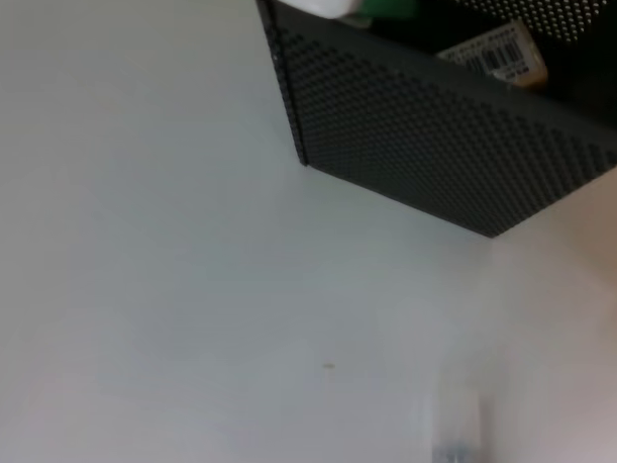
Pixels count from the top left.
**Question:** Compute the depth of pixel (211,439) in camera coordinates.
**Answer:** 0.197m

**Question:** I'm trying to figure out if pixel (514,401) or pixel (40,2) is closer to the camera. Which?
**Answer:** pixel (514,401)

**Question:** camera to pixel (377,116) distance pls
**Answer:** 0.136m

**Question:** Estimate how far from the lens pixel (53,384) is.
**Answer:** 0.202m

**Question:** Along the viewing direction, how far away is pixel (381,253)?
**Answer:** 0.204m

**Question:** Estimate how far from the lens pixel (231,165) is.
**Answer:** 0.212m

